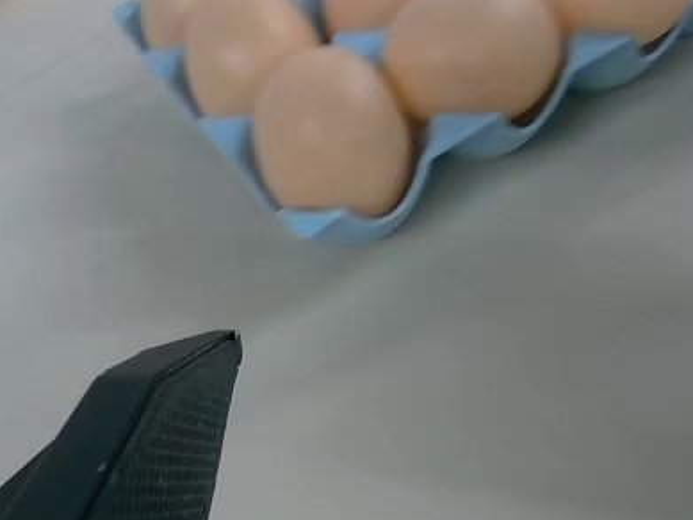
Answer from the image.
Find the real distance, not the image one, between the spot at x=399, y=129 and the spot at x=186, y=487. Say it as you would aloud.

five inches

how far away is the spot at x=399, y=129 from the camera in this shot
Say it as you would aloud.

eight inches

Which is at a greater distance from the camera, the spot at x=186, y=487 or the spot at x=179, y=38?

the spot at x=179, y=38

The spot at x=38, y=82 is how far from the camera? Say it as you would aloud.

thirteen inches

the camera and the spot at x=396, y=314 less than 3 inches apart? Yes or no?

no

